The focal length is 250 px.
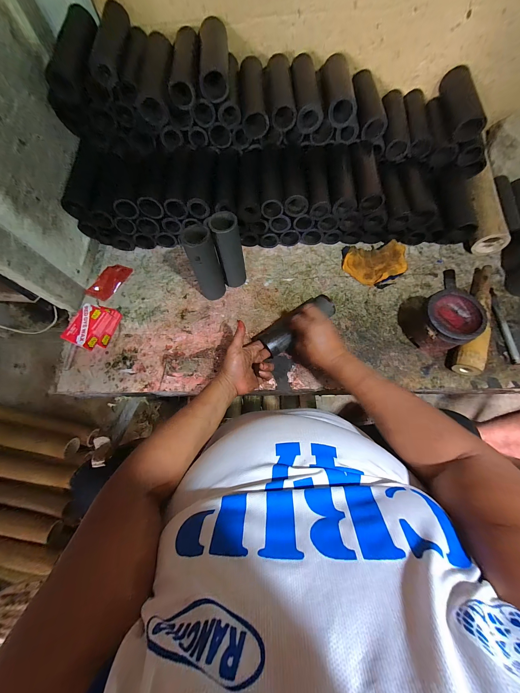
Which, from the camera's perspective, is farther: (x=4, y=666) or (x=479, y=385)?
(x=479, y=385)

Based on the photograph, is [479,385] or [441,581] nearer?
[441,581]

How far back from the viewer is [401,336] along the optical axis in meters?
0.57

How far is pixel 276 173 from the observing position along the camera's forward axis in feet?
1.86

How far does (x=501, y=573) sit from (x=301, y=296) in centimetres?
52.6

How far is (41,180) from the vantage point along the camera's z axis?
0.52 meters

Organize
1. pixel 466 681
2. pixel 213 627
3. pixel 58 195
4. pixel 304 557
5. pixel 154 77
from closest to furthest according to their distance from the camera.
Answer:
1. pixel 466 681
2. pixel 213 627
3. pixel 304 557
4. pixel 154 77
5. pixel 58 195

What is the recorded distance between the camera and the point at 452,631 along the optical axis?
156 millimetres

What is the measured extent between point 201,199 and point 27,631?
67.7 cm

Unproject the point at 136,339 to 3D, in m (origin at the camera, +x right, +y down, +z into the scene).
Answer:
(-0.294, -0.017, 0.588)

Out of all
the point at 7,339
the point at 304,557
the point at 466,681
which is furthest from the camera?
the point at 7,339

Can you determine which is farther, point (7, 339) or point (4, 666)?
point (7, 339)

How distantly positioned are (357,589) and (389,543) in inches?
1.97

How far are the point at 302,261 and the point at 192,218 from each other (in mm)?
290

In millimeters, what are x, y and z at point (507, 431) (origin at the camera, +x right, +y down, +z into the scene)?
(627, 215, 627)

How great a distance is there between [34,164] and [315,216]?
59.5 cm

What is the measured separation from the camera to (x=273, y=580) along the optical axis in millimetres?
199

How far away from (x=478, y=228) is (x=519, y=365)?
33.5cm

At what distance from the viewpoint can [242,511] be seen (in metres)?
0.26

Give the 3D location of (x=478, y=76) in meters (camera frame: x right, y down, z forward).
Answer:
(0.543, -0.672, 0.615)

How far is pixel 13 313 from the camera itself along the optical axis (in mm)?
1076

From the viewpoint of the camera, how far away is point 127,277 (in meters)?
0.66

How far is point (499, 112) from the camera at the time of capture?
682 millimetres
